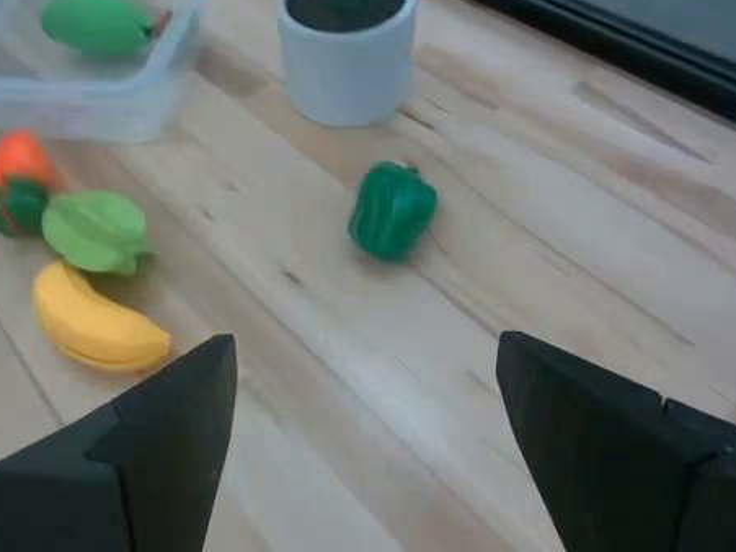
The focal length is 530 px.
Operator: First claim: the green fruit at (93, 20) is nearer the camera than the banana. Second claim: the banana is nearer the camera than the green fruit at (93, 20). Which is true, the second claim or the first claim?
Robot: the second claim
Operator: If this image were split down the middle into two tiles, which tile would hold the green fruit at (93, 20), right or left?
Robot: left
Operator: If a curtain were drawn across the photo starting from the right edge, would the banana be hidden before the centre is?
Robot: no
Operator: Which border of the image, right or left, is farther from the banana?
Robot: right
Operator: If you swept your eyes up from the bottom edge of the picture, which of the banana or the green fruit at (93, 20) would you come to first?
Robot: the banana
